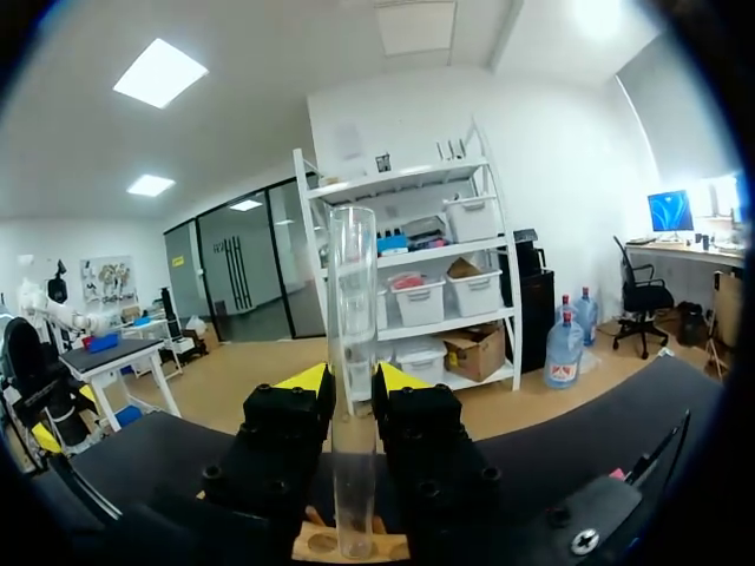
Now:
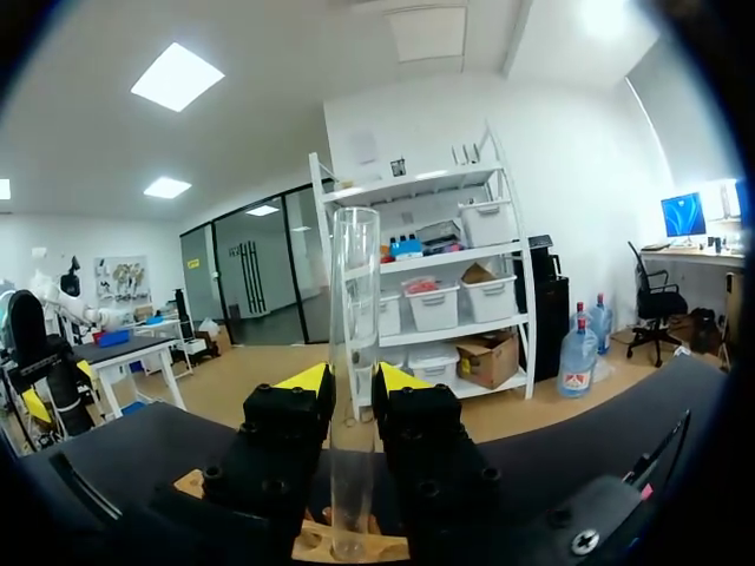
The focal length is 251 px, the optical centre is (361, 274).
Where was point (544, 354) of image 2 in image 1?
[530, 346]
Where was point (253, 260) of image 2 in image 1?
[237, 255]
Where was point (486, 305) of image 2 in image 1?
[472, 300]
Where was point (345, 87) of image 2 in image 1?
[329, 81]
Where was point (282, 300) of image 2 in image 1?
[267, 294]
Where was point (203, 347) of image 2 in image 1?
[191, 345]
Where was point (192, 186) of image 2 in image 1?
[176, 183]
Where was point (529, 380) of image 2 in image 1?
[516, 372]
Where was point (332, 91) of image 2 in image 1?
[316, 85]
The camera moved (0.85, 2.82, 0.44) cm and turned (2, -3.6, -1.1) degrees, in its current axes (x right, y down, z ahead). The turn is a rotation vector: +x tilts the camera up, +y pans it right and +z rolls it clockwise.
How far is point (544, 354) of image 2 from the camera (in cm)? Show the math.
Match in image 1: (530, 346)
Lens distortion: too large to triangulate
Estimated depth ~ 129.4 cm
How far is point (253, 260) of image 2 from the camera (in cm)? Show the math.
Match in image 1: (237, 255)
Lens distortion: too large to triangulate
Estimated depth ~ 363.8 cm
